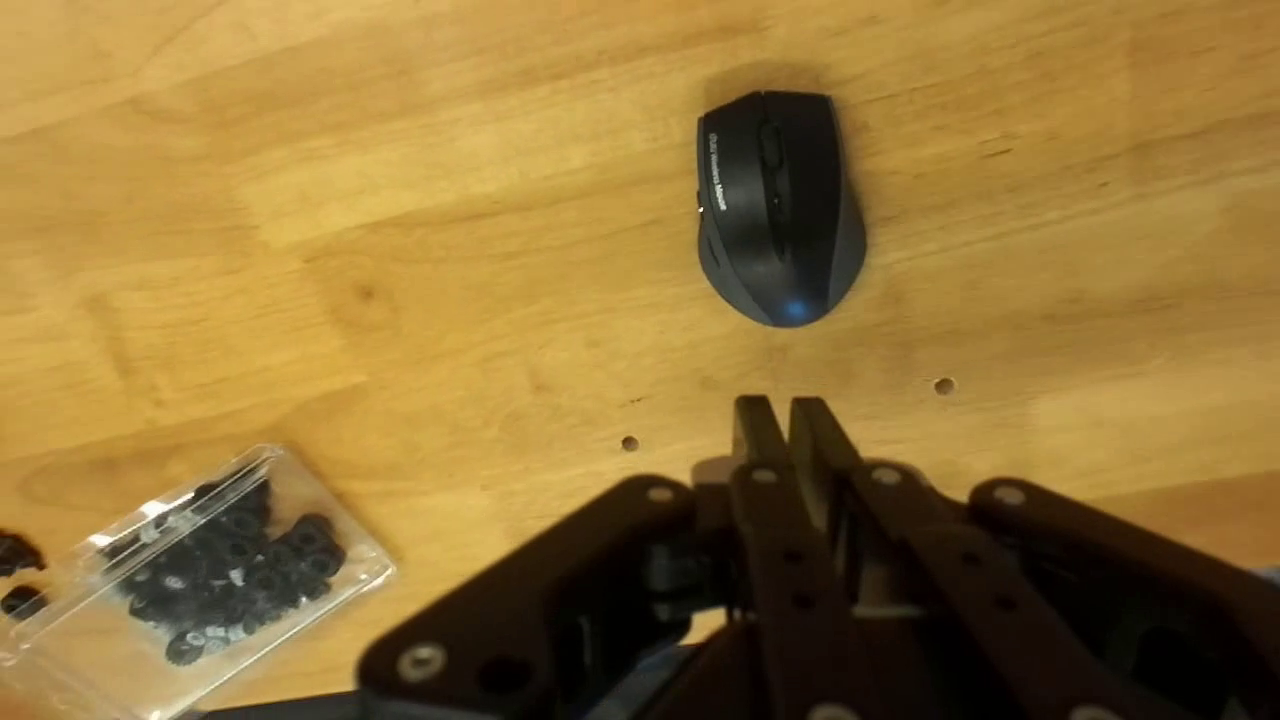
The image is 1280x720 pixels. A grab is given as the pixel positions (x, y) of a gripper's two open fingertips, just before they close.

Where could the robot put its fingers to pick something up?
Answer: [[673, 214], [891, 202]]

